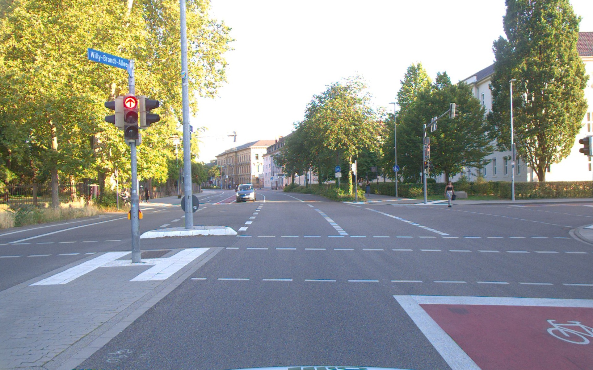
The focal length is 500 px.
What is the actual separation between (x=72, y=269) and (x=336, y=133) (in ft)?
109

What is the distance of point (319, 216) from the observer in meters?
23.8

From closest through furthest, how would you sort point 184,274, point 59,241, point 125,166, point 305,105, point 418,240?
point 184,274
point 418,240
point 59,241
point 125,166
point 305,105

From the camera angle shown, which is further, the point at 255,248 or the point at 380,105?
the point at 380,105

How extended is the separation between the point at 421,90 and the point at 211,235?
36.7 m

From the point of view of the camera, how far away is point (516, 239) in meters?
14.4

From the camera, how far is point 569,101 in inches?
1524

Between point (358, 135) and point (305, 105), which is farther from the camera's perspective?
point (305, 105)

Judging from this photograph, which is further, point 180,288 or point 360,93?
point 360,93

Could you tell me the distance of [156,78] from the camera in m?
36.7

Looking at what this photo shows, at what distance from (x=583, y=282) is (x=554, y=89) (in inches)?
1365

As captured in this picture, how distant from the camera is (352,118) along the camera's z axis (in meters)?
47.0

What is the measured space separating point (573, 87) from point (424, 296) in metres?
38.2

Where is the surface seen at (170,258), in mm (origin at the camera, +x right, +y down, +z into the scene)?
(-2686, 1509, 10264)

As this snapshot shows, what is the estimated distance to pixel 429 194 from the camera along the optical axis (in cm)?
4500

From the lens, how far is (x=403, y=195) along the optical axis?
157 feet

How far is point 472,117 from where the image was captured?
1749 inches

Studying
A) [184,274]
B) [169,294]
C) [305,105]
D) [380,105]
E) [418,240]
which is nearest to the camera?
[169,294]

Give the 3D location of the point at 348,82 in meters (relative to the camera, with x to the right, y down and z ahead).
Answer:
(4.11, -8.33, 43.64)

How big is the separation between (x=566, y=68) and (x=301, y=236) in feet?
107

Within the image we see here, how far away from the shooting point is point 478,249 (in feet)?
40.0

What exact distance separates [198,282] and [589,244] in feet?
35.9

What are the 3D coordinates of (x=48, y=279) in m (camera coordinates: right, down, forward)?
(-4.37, 1.60, 8.60)
